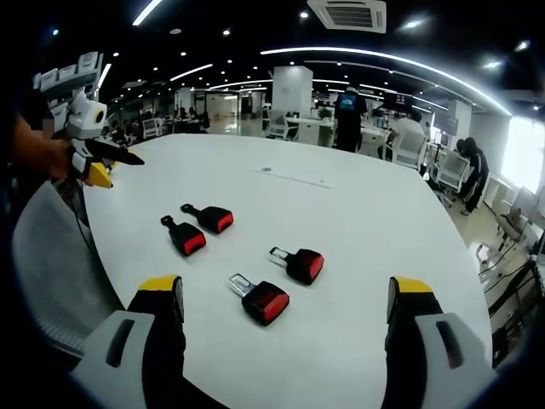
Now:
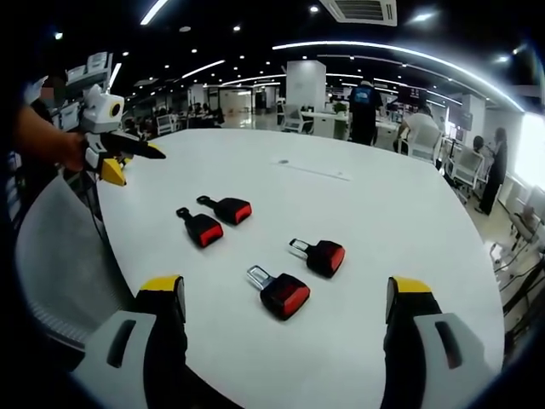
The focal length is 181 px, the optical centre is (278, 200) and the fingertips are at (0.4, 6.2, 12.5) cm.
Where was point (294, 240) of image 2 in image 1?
[274, 249]
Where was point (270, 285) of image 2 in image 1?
[251, 292]
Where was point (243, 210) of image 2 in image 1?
[226, 218]
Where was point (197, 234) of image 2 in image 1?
[181, 243]
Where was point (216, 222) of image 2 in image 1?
[199, 231]
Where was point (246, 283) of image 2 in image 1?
[228, 290]
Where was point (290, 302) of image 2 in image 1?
[270, 308]
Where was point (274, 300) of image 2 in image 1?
[254, 307]
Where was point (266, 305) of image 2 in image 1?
[248, 311]
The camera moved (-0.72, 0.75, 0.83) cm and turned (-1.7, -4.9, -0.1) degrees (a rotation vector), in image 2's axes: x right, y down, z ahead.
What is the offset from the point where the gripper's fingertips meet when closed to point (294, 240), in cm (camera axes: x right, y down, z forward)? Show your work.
Match in image 1: (274, 249)
Lens distortion: small
With the camera's turn undone = (274, 249) rotated by (1.7, 4.9, 0.1) degrees = (289, 243)
Disparity in x = 289 - 294 = -5 px, too small to triangulate
Estimated depth ≈ 30.3 cm
Right of the camera ≈ 2.8 cm
Down from the camera ≈ 6.9 cm
From the fingertips = (right, down, depth) - fingertips = (2.8, 6.9, 30.3) - (0.4, 6.2, 12.5) = (2.4, 0.7, 17.8) cm
If I closed now, would that point be between the fingertips? no
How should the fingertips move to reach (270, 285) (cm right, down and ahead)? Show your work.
Match in image 1: (251, 292)
Lens distortion: small
With the camera's turn undone = (251, 292) rotated by (1.7, 4.9, 0.1) degrees = (267, 285)
Disparity in x = 267 - 270 = -3 px, too small to triangulate
Estimated depth ≈ 21.1 cm
Right of the camera ≈ -1.0 cm
Down from the camera ≈ 10.7 cm
From the fingertips = (right, down, depth) - fingertips = (-1.0, 10.7, 21.1) - (0.4, 6.2, 12.5) = (-1.4, 4.5, 8.6) cm
If I closed now, would that point be between the fingertips? no
